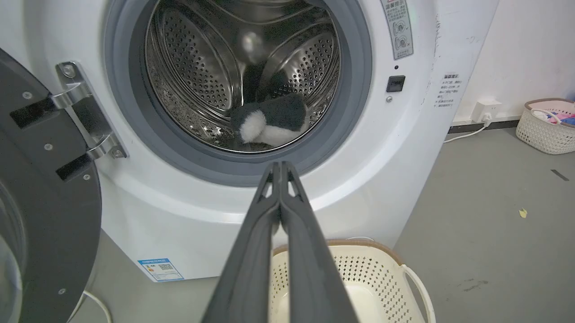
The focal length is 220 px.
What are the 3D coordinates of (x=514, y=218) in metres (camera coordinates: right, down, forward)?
(0.723, 0.197, 0.646)

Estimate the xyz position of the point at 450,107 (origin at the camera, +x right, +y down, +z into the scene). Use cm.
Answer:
(23.8, -6.9, 30.5)

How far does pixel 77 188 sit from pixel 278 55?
0.544 meters

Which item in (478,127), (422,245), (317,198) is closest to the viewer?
(317,198)

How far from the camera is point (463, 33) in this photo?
0.246m

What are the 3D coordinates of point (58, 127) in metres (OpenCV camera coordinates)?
(-0.254, -0.033, 0.238)

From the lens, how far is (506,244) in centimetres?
58.6

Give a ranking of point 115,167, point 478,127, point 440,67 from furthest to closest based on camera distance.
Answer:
point 478,127
point 115,167
point 440,67

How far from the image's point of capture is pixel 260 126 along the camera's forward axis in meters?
0.546

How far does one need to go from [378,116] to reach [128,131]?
1.193 ft

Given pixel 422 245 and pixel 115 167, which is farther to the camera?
pixel 422 245

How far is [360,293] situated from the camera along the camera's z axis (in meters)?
0.510

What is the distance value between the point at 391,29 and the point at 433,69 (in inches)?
2.92

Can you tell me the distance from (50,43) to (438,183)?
101.9 cm

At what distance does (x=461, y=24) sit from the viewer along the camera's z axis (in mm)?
240

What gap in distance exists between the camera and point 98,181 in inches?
11.80

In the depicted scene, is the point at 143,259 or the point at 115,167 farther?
the point at 143,259

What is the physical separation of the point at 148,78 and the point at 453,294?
2.535ft

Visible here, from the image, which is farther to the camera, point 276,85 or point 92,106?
point 276,85

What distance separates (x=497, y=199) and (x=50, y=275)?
1106 millimetres

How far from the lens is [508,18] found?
2.396 feet

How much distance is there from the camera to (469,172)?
816 mm

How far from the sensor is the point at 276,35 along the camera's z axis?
592 millimetres
